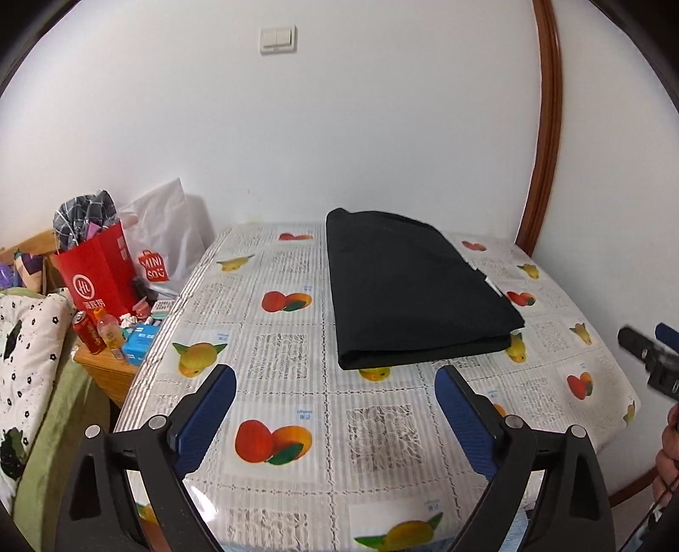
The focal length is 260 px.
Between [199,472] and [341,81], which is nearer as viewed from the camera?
[199,472]

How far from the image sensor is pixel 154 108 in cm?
44.7

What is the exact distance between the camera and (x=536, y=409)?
0.251 metres

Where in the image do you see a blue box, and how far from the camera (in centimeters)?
(140, 341), 46.0 centimeters

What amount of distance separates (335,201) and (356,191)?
0.061 meters

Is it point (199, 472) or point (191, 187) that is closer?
point (199, 472)

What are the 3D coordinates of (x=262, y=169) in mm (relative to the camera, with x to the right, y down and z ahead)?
(-184, -318, 596)

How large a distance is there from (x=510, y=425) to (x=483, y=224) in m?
0.799

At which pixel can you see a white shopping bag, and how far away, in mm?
(165, 242), 558 mm

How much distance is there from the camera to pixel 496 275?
0.523 meters

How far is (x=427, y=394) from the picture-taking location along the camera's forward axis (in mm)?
287

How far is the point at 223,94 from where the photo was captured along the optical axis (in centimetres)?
46.5

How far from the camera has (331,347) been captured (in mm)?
347

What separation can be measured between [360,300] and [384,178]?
424 millimetres

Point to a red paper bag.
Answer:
(99, 276)

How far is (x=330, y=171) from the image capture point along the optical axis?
0.612 meters

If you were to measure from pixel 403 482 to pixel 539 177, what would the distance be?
0.871m

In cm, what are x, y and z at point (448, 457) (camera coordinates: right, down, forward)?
(12.1, 17.5, 21.9)

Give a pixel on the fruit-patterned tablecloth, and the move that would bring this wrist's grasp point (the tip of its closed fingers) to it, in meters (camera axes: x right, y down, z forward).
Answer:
(297, 382), offset (-0.045, 0.071, 0.168)

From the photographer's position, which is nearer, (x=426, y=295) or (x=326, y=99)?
(x=426, y=295)

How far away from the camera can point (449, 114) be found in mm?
515

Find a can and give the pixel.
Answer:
(87, 330)

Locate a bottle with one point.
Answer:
(110, 333)
